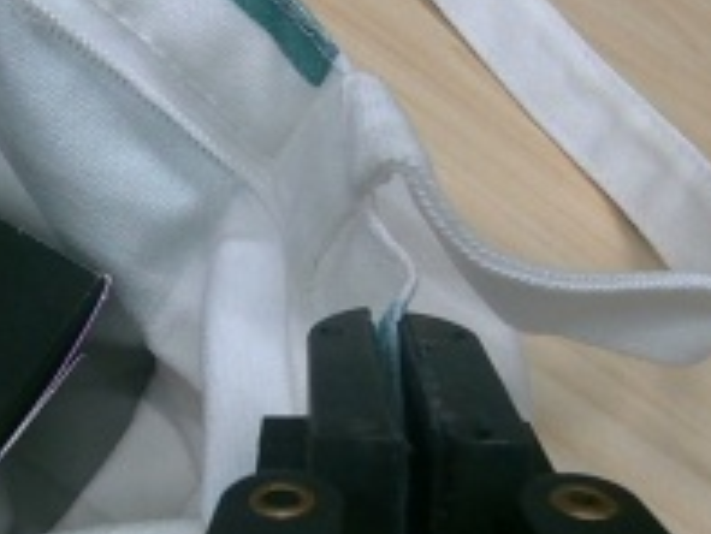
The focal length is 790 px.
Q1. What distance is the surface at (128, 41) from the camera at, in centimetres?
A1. Close to 12.8 cm.

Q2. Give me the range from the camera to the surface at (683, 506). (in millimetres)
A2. It's roughly 185 mm from the lens.

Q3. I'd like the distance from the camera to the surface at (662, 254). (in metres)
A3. 0.216 m or so.

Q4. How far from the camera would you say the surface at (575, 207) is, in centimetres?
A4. 21.9 cm, roughly.

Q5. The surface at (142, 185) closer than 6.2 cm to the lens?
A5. No

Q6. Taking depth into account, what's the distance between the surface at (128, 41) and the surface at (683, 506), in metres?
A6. Roughly 0.158 m in a straight line.

